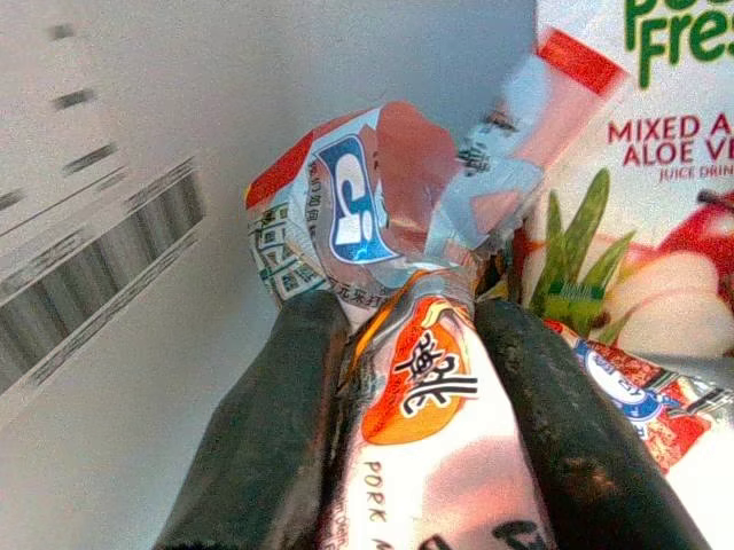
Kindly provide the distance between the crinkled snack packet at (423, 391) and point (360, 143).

About 5.6 cm.

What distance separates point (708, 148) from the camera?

About 10.3 cm.

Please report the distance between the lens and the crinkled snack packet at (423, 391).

About 6.4 cm.

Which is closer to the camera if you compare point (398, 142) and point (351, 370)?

Point (351, 370).

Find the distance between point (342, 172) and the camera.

About 9.7 cm.

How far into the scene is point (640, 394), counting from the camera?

About 9.7 cm.

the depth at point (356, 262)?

About 9.4 cm.

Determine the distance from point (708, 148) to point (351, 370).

About 9.4 cm.

